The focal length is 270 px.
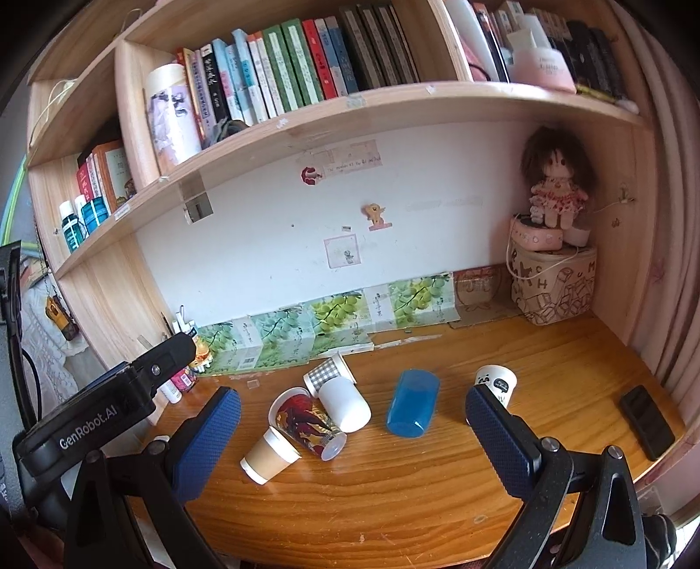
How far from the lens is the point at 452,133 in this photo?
0.442 m

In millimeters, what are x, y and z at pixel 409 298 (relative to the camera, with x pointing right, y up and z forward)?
(131, 25, 639)

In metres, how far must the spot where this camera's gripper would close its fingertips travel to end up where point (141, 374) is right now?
0.099

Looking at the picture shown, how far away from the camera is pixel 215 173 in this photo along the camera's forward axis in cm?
32.5

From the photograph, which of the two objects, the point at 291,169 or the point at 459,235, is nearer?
the point at 291,169

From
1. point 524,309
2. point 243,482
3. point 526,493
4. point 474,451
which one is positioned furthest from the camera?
point 524,309

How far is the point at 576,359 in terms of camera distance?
0.389 m

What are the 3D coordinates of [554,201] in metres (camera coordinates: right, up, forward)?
(0.405, 0.217, 0.402)

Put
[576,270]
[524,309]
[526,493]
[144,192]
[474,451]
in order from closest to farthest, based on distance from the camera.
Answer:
[526,493] → [144,192] → [474,451] → [576,270] → [524,309]

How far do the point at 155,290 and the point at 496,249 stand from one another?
3.008 ft

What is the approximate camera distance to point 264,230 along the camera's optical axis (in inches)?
22.17

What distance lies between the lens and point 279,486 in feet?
1.142

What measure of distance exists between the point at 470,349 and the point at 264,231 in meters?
0.512

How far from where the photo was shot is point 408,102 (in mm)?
199

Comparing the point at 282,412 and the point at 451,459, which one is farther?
the point at 282,412

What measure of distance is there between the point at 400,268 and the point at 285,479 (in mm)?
487

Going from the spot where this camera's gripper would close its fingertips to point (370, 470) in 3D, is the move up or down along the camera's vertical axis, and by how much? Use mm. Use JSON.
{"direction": "down", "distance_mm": 205}

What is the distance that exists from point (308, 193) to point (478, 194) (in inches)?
14.46

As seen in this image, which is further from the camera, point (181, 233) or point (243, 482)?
point (181, 233)

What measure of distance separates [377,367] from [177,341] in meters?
0.457

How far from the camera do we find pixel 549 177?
0.402m

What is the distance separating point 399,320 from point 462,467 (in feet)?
1.327

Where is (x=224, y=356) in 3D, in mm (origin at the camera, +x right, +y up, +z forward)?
(-381, -138, 718)

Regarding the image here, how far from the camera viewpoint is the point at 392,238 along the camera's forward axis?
1.860 feet

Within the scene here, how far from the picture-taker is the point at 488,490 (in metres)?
0.268

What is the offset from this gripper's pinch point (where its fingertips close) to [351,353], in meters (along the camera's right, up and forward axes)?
(-0.007, -0.065, 0.473)

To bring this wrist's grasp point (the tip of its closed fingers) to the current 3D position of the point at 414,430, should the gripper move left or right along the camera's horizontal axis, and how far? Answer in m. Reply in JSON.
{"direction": "right", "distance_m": 0.087}
